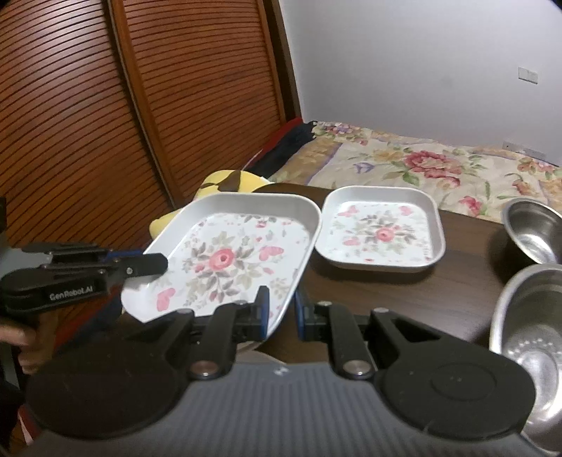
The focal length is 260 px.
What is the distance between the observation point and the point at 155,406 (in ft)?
0.128

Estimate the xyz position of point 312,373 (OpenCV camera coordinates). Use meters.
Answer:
(0.007, 0.034, 0.055)

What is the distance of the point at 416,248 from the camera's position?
10.03 inches

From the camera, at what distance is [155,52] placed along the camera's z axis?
59.1 cm

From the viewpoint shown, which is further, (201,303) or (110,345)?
(201,303)

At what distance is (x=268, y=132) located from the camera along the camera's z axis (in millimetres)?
1159

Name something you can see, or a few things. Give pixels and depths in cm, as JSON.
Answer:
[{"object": "yellow plush toy", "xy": [228, 181], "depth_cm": 58.2}, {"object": "dark wooden table", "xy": [438, 295], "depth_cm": 20.3}, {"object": "floral cover", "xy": [438, 165], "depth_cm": 90.8}]

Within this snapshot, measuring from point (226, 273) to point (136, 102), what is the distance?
71.9 cm

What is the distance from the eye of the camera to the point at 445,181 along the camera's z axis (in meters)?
0.802

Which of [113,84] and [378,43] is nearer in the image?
[113,84]

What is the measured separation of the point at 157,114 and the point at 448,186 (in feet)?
3.300

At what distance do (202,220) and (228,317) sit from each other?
5.76 inches

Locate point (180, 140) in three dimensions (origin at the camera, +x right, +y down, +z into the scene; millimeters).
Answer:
(-344, -304, 778)

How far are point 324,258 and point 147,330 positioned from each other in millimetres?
221

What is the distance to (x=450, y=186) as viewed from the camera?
2.547 ft

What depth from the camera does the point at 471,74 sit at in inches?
44.08

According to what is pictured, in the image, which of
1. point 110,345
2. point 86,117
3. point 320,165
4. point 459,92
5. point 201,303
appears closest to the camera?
point 110,345

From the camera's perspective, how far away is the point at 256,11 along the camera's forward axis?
858mm
